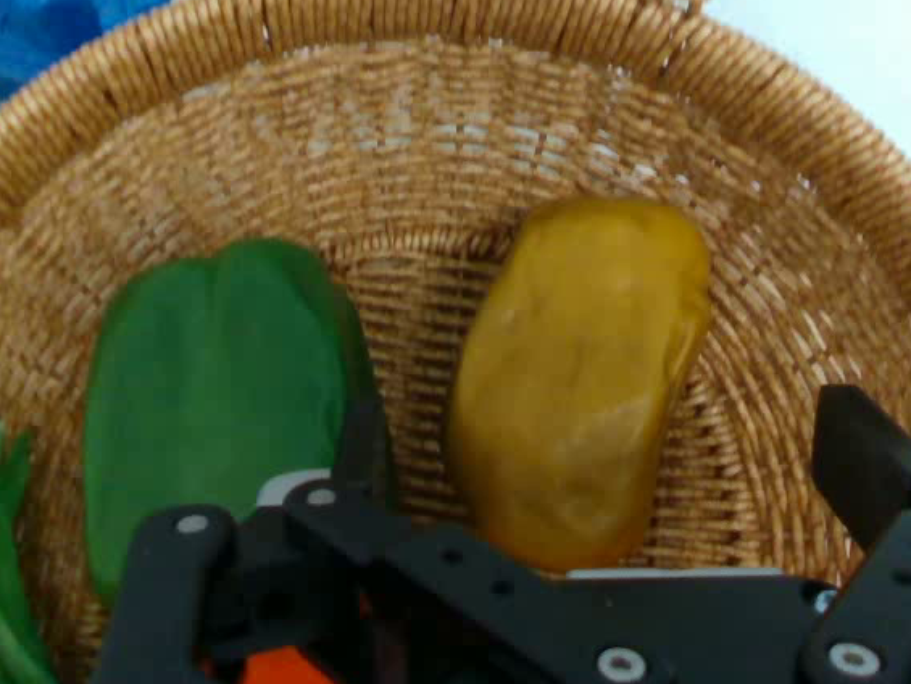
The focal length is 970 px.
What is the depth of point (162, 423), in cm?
20.9
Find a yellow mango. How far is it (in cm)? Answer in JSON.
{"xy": [582, 384], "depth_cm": 21.6}
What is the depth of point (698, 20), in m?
0.22
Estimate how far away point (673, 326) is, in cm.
22.1
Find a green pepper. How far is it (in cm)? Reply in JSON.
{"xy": [212, 392], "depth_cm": 21.0}
